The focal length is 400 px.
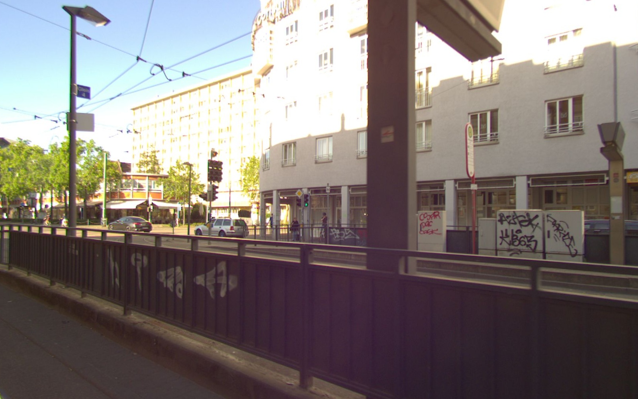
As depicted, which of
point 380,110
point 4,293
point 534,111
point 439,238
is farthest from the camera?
point 534,111

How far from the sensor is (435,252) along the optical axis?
12390 millimetres

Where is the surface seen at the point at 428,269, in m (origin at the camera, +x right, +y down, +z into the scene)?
(2.99, 1.86, 10.86)

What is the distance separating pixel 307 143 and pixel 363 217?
627 cm

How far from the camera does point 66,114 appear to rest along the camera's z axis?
6346mm

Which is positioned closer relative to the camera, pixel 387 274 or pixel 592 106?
pixel 387 274

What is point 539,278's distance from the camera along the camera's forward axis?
904 cm

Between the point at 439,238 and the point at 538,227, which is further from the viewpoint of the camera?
the point at 439,238

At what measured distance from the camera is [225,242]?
25.5 m

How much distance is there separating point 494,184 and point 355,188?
7.60 meters

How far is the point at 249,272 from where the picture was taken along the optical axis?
11.3m

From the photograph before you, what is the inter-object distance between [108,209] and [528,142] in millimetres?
62295

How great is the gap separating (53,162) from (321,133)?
6685cm

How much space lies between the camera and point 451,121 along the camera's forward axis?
2004cm

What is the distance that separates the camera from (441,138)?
66.8 feet

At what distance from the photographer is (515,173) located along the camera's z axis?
18.0 meters

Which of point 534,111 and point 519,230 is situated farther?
point 534,111

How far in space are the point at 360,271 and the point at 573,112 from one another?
15.8 meters

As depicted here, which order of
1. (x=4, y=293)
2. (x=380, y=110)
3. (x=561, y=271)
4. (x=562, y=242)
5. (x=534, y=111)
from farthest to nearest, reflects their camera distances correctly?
(x=534, y=111), (x=562, y=242), (x=561, y=271), (x=4, y=293), (x=380, y=110)

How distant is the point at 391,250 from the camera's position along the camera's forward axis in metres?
13.7

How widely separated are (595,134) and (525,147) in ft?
8.49

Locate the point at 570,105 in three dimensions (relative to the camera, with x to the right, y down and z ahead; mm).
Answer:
(10581, -3816, 16844)

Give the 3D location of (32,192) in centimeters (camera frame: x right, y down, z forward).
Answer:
(-5671, -137, 7822)
